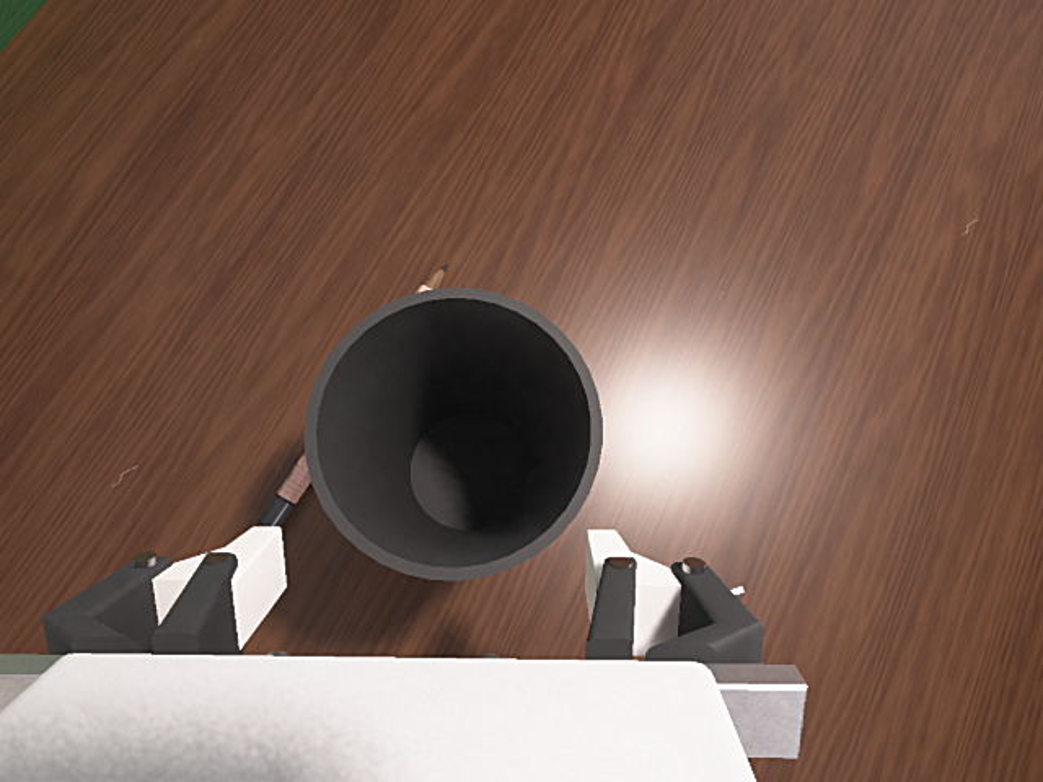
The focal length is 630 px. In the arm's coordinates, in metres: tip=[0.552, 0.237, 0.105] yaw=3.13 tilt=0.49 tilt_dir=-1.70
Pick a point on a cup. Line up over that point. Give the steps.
Cup: pixel (453, 434)
Going straight down, the gripper lands at: (438, 558)
Error right in the picture ≈ -0.003 m
Error up in the picture ≈ 0.047 m
Picture right, in the arm's axes = (cos(yaw), sin(yaw)) = (cos(3.13), sin(3.13)) = (-1.000, 0.012)
Picture up, in the arm's axes = (-sin(yaw), cos(yaw)) = (-0.012, -1.000)
Move = error right × picture right + error up × picture up = -0.003 × (-1.000, 0.012) + 0.047 × (-0.012, -1.000) = (0.002, -0.047) m
Goal = tip + move = (0.552, 0.237) + (0.002, -0.047) = (0.554, 0.190) m
Distance to move = √(0.002² + (-0.047)²) = 0.047 m
Lined up to begin with (within 0.02 m)? 0.047 ≥ 0.02, so no
